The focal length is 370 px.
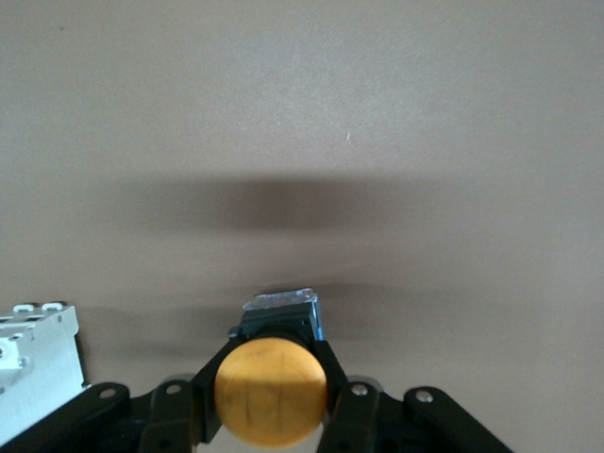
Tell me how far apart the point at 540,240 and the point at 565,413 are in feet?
0.36

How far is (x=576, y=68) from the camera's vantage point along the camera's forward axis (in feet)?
0.59

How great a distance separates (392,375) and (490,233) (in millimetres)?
99

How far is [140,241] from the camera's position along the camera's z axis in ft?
0.67

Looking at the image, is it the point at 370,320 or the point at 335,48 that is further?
the point at 370,320

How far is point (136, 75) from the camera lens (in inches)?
7.31

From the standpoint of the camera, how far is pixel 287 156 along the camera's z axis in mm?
192

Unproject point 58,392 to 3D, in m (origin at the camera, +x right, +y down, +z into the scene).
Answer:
(-0.132, 0.088, 0.194)

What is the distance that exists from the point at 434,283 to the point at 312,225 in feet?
0.25

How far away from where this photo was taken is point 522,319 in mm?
206

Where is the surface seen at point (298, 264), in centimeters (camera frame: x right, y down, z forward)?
(-0.3, 2.0, 20.3)

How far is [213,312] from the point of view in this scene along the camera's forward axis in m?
0.21

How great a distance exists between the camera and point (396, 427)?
10.4cm

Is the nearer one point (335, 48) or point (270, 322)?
point (270, 322)

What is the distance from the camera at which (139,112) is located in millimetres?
189

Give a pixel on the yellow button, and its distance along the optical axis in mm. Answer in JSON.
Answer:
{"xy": [272, 391], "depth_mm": 121}

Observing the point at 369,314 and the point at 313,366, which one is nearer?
the point at 313,366

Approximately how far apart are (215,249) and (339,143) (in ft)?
0.29
